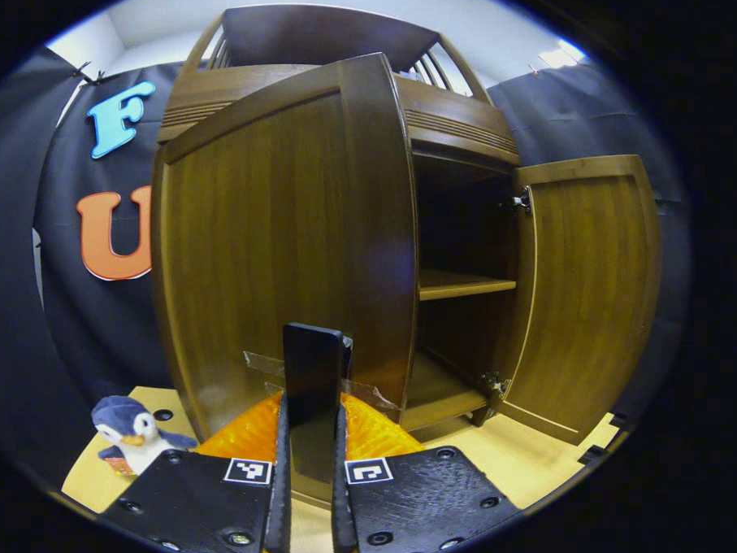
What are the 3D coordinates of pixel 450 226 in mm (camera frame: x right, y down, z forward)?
(189, -125, 559)

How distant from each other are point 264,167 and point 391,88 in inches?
4.28

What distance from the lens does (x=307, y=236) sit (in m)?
0.160

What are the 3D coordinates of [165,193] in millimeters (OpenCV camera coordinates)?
(-208, -103, 200)

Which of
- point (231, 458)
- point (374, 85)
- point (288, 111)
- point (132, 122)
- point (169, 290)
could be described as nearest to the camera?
point (231, 458)

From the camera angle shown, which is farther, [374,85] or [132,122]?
[132,122]

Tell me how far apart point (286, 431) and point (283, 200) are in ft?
0.508

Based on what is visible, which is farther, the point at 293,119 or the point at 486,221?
the point at 486,221

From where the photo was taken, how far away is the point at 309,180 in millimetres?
153

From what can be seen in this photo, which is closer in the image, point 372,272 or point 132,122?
point 372,272

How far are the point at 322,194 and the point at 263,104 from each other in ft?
0.352

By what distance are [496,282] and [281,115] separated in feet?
1.232

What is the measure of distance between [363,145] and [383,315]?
11.1cm

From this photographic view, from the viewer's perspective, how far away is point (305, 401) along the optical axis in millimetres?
111

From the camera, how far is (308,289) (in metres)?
0.165

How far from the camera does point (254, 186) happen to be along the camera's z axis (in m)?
0.166

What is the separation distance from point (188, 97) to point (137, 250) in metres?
0.517

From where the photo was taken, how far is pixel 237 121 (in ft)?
0.522

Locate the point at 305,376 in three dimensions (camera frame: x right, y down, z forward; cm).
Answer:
(-2.7, 5.3, 11.1)

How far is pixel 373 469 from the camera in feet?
0.204

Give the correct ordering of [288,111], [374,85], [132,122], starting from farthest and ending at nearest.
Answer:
[132,122] → [288,111] → [374,85]

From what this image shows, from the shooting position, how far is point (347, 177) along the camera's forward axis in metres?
0.144

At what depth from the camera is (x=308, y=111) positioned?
0.470 feet
